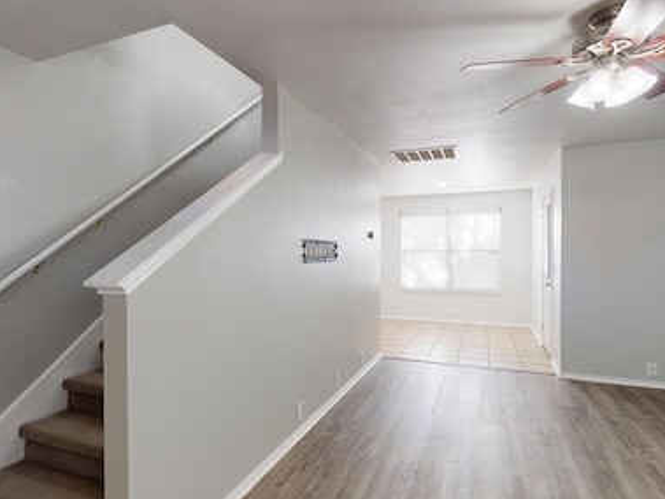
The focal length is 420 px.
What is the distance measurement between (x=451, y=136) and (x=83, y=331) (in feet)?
11.5

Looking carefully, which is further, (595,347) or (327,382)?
(595,347)

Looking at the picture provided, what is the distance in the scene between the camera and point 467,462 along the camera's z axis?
282 centimetres

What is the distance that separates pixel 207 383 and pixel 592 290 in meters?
4.19

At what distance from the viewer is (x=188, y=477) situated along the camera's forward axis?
1910 millimetres

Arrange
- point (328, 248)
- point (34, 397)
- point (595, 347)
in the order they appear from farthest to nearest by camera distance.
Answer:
point (595, 347)
point (328, 248)
point (34, 397)

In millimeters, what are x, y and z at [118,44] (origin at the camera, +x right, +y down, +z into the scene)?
(-1480, -1398, 2834)

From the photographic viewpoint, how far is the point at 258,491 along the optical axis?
2.40 meters

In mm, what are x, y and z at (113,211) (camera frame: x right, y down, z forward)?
(-1506, -254, 2794)

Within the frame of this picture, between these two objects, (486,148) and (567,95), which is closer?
(567,95)

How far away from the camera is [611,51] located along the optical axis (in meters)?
1.99

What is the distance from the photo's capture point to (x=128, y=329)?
158cm

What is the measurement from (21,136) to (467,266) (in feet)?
24.2

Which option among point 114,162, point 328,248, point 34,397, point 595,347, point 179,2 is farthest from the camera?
point 595,347

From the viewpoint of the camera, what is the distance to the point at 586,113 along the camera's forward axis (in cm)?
354

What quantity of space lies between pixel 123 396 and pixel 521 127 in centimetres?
375

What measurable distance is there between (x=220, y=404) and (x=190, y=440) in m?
0.26

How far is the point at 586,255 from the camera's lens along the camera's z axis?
4.65 metres

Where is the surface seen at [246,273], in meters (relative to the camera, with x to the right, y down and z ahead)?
(-0.51, 0.14, 2.43)

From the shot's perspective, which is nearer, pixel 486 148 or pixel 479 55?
pixel 479 55

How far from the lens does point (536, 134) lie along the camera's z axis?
4.14 metres

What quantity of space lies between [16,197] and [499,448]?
11.2 feet

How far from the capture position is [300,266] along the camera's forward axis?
3.12m
